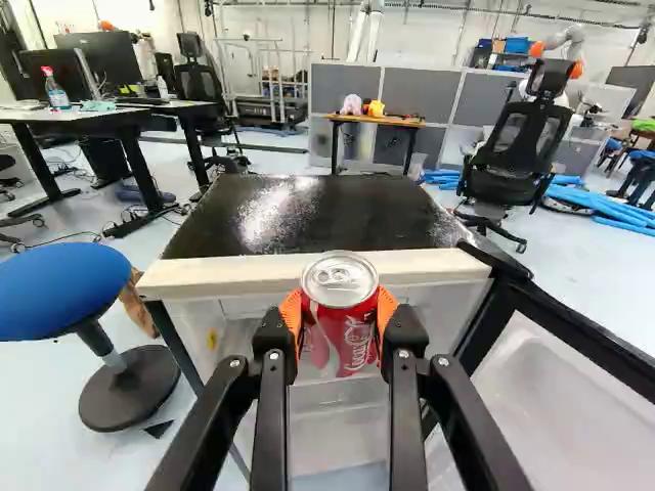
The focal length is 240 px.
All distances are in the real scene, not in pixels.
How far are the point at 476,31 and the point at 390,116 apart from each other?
5.359 m

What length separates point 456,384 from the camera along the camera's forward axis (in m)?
0.111

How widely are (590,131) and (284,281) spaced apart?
12.794 ft

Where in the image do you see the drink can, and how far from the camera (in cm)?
(343, 322), 16.7 cm

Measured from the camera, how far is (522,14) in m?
5.148

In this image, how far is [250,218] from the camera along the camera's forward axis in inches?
15.72

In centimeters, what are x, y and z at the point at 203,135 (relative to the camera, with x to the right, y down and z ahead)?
(-145.5, -130.8, 263.1)

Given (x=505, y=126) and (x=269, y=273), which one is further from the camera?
(x=505, y=126)

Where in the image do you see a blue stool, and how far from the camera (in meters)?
[61,292], 0.513 meters

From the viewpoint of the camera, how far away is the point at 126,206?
2.147m

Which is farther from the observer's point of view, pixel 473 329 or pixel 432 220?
pixel 432 220

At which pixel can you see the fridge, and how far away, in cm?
(308,219), 40.9 cm

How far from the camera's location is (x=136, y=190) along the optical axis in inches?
86.81

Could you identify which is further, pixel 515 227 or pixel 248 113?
pixel 248 113

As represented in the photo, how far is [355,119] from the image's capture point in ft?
7.915

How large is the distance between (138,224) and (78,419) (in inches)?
56.71

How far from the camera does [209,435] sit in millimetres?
93

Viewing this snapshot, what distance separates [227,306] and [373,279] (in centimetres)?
27.8

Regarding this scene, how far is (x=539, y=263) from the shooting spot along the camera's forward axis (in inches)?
70.82

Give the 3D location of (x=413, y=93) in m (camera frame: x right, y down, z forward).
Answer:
(0.821, -1.760, 2.631)
